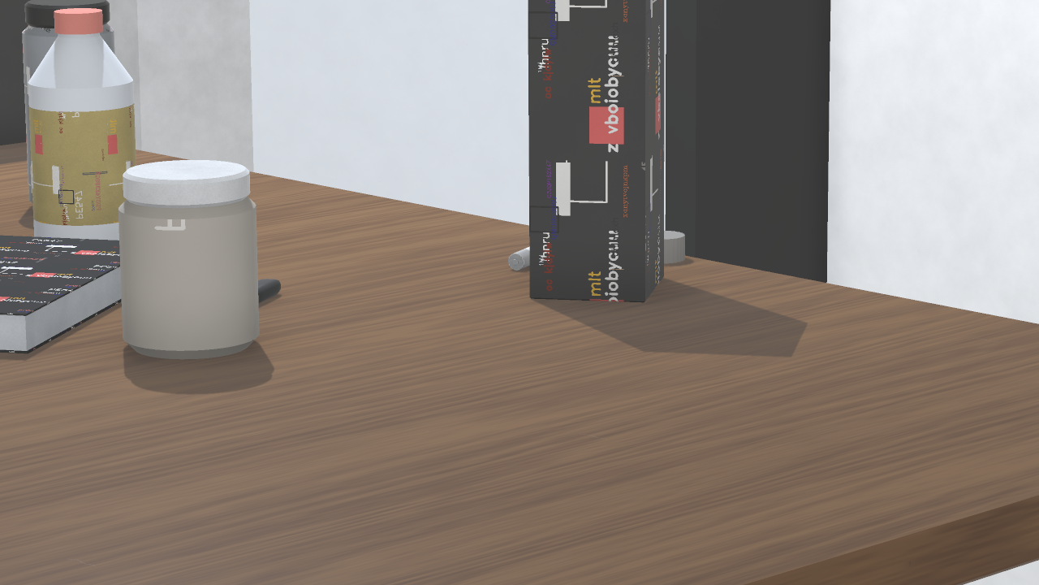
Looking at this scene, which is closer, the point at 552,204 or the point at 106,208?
the point at 552,204

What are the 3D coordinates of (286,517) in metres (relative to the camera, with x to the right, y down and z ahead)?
(-0.101, 0.097, 1.342)

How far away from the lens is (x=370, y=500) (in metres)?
1.369

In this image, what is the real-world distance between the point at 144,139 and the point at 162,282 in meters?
2.474

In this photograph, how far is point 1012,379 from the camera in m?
1.582

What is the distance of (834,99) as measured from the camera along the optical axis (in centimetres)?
338.0

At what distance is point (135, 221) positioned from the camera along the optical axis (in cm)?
162.7

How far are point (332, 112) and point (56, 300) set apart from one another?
3905mm

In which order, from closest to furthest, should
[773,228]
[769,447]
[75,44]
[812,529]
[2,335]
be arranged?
[812,529] < [769,447] < [2,335] < [75,44] < [773,228]

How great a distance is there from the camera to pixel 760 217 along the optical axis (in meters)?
3.339

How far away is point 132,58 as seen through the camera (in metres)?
4.056

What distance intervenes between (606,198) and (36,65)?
18.47 inches

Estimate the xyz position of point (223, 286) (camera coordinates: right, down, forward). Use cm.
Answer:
(-15.6, -0.3, 163.1)

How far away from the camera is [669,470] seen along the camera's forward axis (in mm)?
1413

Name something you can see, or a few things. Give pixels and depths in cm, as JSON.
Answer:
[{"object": "bottle", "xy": [79, 132], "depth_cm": 192.1}]

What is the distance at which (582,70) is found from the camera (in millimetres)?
1748

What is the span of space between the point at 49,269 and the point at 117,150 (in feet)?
0.606

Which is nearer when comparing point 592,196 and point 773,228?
point 592,196
